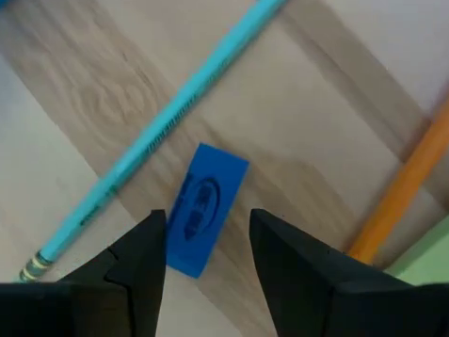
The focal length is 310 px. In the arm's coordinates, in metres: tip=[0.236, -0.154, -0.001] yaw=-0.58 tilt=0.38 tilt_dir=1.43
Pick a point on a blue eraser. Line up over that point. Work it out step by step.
Blue eraser: pixel (203, 207)
Spot straight below the gripper: (209, 220)
Gap right in the image ≈ -0.002 m
Gap up in the image ≈ 0.005 m
Image right, in the arm's axes = (cos(yaw), sin(yaw)) = (cos(-0.58), sin(-0.58)) = (0.836, -0.548)
Image up, in the arm's axes = (-sin(yaw), cos(yaw)) = (0.548, 0.836)
Move = gap right × image right + gap up × image up = -0.002 × (0.836, -0.548) + 0.005 × (0.548, 0.836) = (0.001, 0.005) m
New position = tip + move = (0.236, -0.154) + (0.001, 0.005) = (0.237, -0.149) m
Distance to move = √(0.001² + 0.005²) = 0.005 m
Lined up already (within 0.02 m)? 0.005 < 0.02, so yes
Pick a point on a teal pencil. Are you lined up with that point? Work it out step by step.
Teal pencil: pixel (157, 139)
Spot straight below the gripper: (209, 220)
Gap right in the image ≈ -0.021 m
Gap up in the image ≈ 0.030 m
Image right, in the arm's axes = (cos(yaw), sin(yaw)) = (cos(-0.58), sin(-0.58)) = (0.836, -0.548)
Image up, in the arm's axes = (-sin(yaw), cos(yaw)) = (0.548, 0.836)
Move = gap right × image right + gap up × image up = -0.021 × (0.836, -0.548) + 0.030 × (0.548, 0.836) = (-0.001, 0.037) m
New position = tip + move = (0.236, -0.154) + (-0.001, 0.037) = (0.235, -0.117) m
Distance to move = √((-0.001)² + 0.037²) = 0.037 m
Lined up (within 0.02 m)? 0.037 ≥ 0.02, so no
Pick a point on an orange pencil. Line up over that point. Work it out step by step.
Orange pencil: pixel (416, 168)
Spot straight below the gripper: (209, 220)
Gap right in the image ≈ 0.072 m
Gap up in the image ≈ 0.020 m
Image right, in the arm's axes = (cos(yaw), sin(yaw)) = (cos(-0.58), sin(-0.58)) = (0.836, -0.548)
Image up, in the arm's axes = (-sin(yaw), cos(yaw)) = (0.548, 0.836)
Move = gap right × image right + gap up × image up = 0.072 × (0.836, -0.548) + 0.020 × (0.548, 0.836) = (0.071, -0.023) m
New position = tip + move = (0.236, -0.154) + (0.071, -0.023) = (0.307, -0.177) m
Distance to move = √(0.071² + (-0.023)²) = 0.075 m
Lined up already (within 0.02 m)? 0.075 ≥ 0.02, so no
